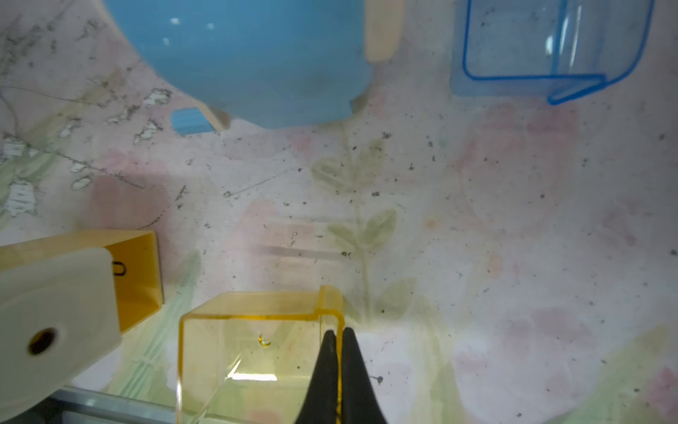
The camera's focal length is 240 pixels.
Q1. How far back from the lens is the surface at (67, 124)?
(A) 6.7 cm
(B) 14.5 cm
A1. B

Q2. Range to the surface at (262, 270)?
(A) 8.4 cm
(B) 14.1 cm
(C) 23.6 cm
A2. B

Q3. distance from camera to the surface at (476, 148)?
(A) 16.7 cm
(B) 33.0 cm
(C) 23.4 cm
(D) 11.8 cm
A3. D

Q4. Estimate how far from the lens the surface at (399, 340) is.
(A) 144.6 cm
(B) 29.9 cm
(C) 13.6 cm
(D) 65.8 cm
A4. C

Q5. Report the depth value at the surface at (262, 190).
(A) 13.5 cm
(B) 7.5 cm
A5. A

